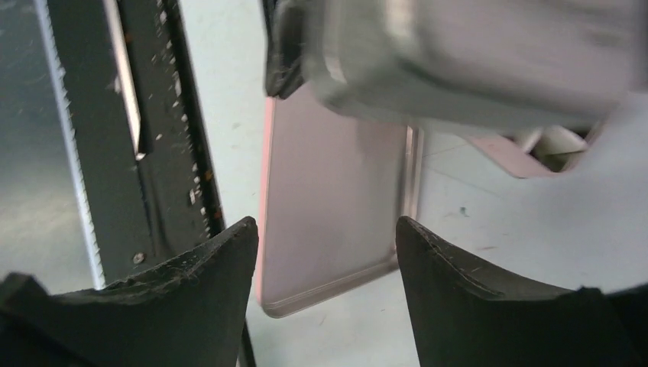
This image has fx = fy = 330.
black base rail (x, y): (163, 152)
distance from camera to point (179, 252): 344 millimetres
